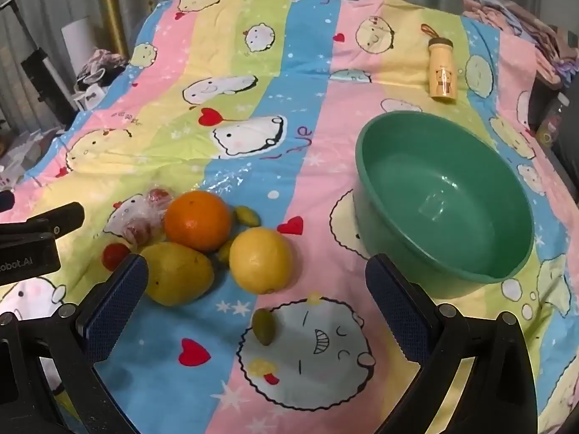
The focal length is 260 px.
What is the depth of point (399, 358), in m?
0.141
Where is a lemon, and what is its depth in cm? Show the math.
Location: (260, 255)
Endpoints: (229, 260), (292, 260)
Size in the image = 292 - 229 = 63 px
True size ≈ 5.1 cm
Depth = focal length · true size / size in the image = 260 · 5.1 / 63 = 21.0 cm
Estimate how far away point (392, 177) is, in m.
0.276
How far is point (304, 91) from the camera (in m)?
0.495
